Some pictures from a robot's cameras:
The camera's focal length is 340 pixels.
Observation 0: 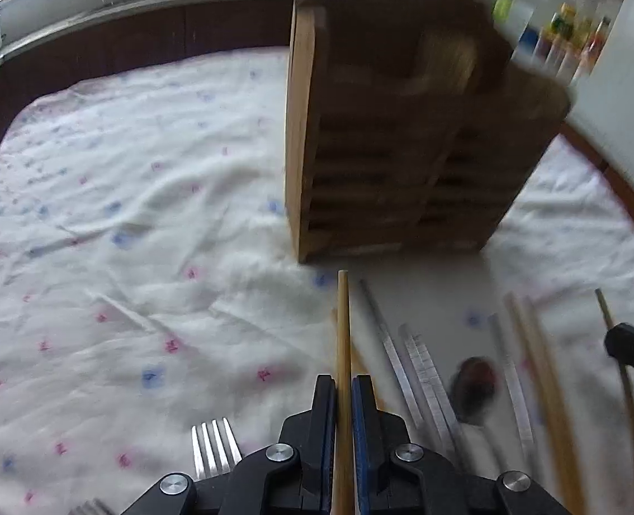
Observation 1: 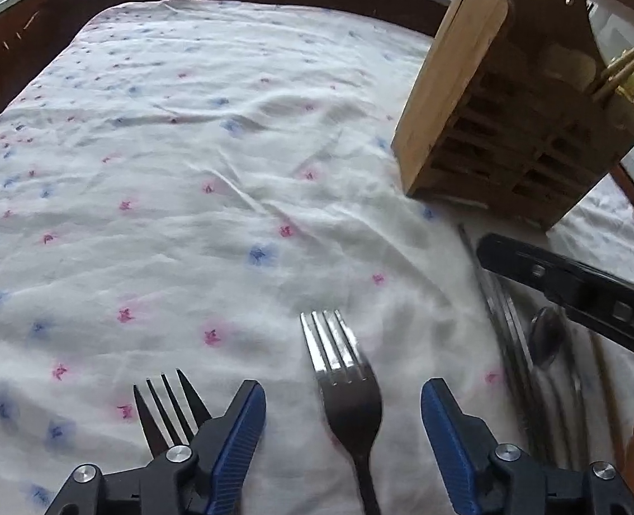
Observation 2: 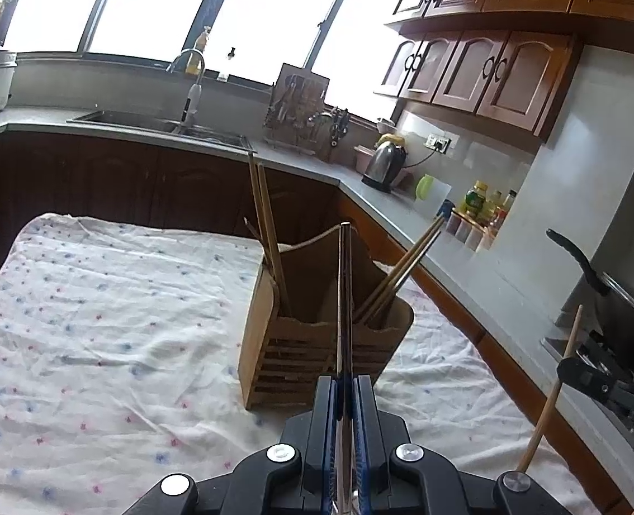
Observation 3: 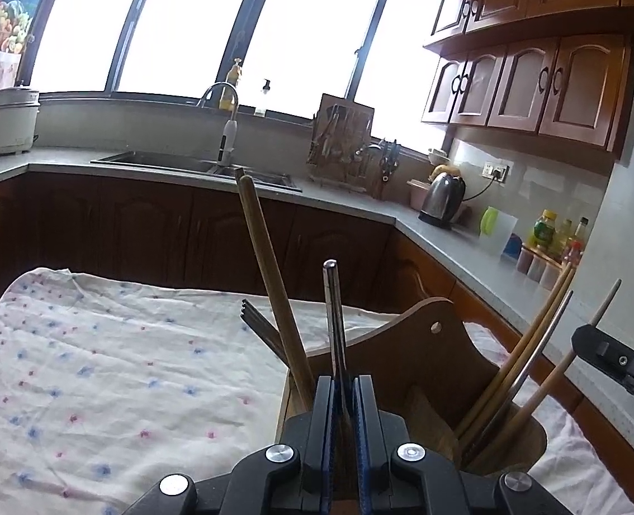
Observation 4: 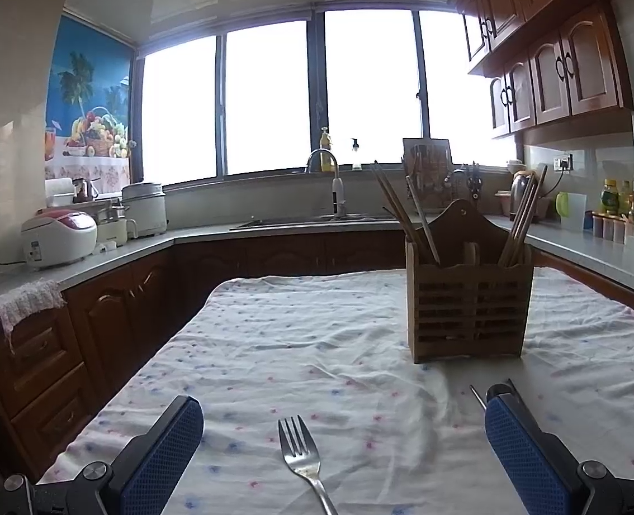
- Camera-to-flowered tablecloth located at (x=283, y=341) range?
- 47.5 centimeters.
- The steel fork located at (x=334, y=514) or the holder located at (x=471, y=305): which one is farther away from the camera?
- The holder.
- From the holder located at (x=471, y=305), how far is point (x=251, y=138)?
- 206.2 centimeters.
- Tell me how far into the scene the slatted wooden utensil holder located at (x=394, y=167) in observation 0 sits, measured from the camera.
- 17.1 centimeters.
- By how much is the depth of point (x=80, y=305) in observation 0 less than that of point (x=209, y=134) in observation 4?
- 197.3 centimeters.
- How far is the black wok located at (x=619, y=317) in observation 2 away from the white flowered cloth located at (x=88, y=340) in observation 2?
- 96.1 centimeters.
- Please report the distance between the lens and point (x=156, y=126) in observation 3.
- 149.9 centimeters.
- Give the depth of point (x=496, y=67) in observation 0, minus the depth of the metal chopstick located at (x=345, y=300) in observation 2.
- 3.2 centimeters.
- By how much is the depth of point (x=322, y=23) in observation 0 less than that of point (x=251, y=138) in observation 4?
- 204.1 centimeters.
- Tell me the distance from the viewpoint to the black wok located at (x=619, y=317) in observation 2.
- 54.1 centimeters.
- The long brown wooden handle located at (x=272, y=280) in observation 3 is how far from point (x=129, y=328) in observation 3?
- 32.8 centimeters.
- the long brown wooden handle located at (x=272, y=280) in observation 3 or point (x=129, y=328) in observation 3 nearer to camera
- The long brown wooden handle located at (x=272, y=280) in observation 3.
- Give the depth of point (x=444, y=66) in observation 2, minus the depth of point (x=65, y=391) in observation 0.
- 123.2 centimeters.
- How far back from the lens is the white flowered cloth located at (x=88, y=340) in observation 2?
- 32.4 centimeters.
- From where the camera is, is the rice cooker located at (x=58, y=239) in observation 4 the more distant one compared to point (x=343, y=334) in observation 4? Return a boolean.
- True
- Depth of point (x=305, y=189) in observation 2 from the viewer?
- 141.7 centimeters.
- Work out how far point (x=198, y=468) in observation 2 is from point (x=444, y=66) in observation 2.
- 172.1 centimeters.
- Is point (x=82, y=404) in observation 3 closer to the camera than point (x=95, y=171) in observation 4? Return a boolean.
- True
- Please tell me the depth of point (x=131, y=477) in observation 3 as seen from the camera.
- 20.0 centimeters.
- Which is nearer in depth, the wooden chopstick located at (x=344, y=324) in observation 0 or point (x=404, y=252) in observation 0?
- The wooden chopstick located at (x=344, y=324) in observation 0.
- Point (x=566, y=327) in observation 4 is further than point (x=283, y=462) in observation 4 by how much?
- 18.3 centimeters.
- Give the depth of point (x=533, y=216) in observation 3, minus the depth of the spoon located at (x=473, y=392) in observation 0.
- 113.6 centimeters.
